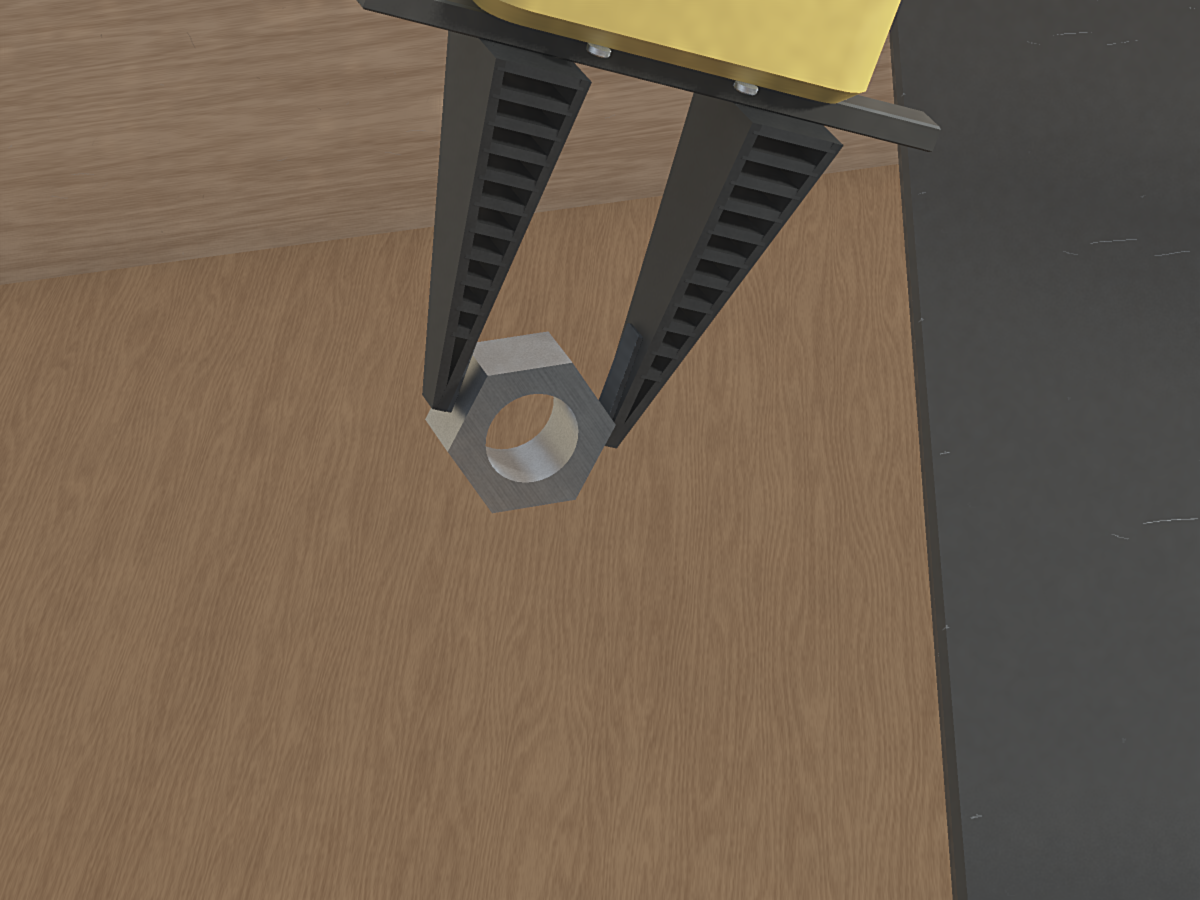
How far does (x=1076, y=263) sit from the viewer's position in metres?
1.28

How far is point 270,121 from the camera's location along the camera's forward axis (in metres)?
3.33

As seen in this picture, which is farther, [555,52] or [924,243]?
[924,243]

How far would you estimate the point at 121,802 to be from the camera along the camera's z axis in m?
2.50

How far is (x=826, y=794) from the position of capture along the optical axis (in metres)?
2.46

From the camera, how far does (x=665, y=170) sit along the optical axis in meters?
3.42

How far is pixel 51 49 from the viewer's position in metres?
3.27

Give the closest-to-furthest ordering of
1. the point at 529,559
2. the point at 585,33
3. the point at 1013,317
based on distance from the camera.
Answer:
the point at 585,33
the point at 1013,317
the point at 529,559

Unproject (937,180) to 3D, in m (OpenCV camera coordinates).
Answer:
(0.101, -0.080, 1.352)

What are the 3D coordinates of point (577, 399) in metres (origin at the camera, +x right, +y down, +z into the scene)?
(-0.005, -0.011, 0.951)

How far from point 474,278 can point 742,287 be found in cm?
229.6

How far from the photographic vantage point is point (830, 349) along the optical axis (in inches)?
121.94

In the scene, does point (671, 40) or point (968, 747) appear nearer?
point (671, 40)

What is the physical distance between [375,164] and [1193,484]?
89.33 inches

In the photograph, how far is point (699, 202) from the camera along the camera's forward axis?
37.17 inches

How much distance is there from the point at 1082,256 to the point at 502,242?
383mm

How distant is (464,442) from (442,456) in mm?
2007
